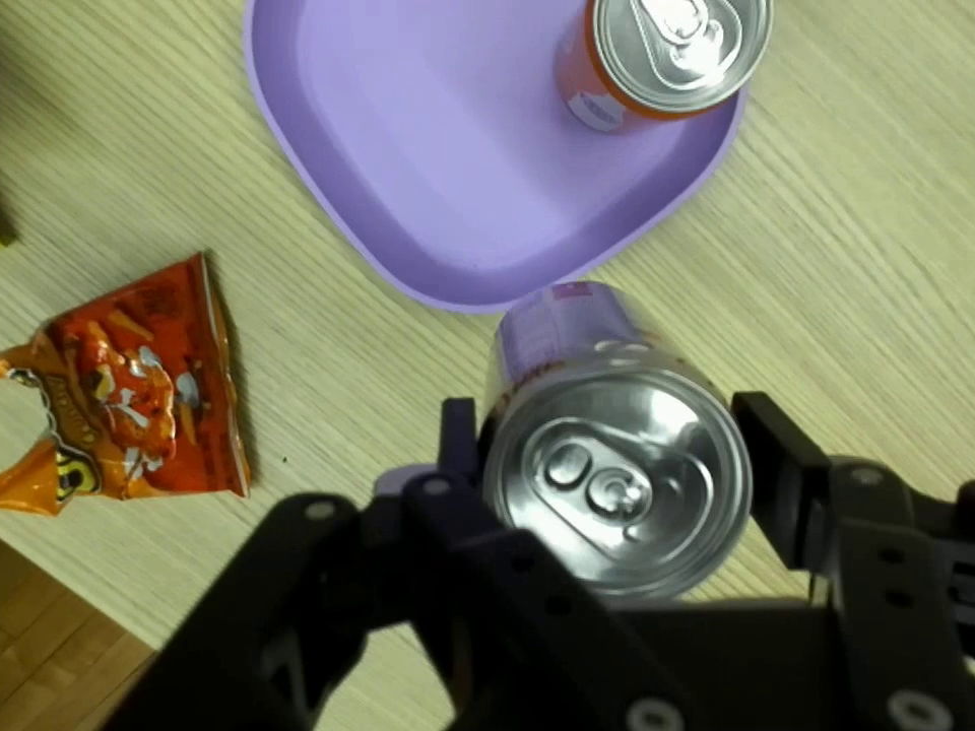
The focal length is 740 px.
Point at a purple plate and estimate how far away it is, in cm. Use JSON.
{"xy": [443, 141], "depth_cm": 33.8}
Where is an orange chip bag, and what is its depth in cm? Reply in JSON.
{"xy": [148, 397], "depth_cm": 33.1}
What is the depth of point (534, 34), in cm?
32.6
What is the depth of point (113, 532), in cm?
39.4
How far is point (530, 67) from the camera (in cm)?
32.9
